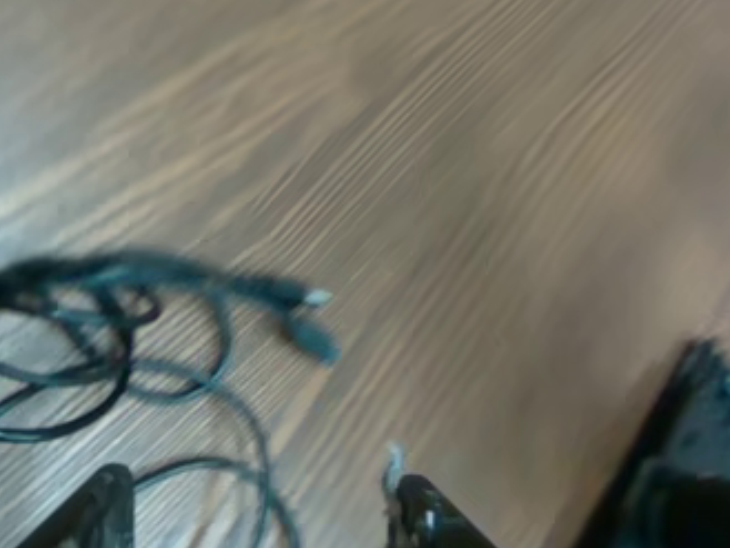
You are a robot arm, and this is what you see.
ok so the point at x=493, y=342 and the point at x=134, y=134, which one is further away from the camera in this shot the point at x=493, y=342
So which is further, the point at x=642, y=478 or the point at x=143, y=147? the point at x=642, y=478
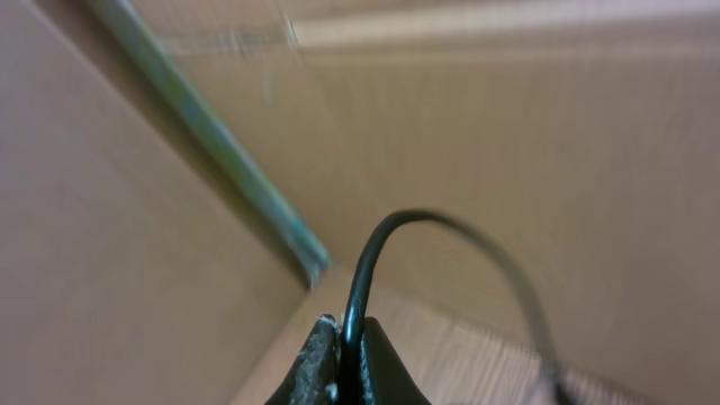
ok so the point at x=325, y=366 and the point at x=273, y=39, which one is further away from the camera in this shot the point at x=273, y=39
So which is further, the point at x=336, y=219 or the point at x=596, y=284? the point at x=336, y=219
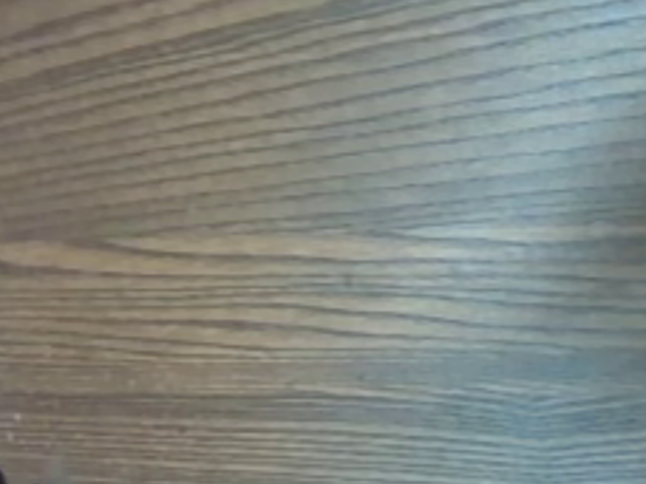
ok so the point at x=143, y=242 and the point at x=488, y=80, which one is further away from the camera in this shot the point at x=143, y=242
So which is further, the point at x=471, y=213 or the point at x=69, y=128? the point at x=69, y=128
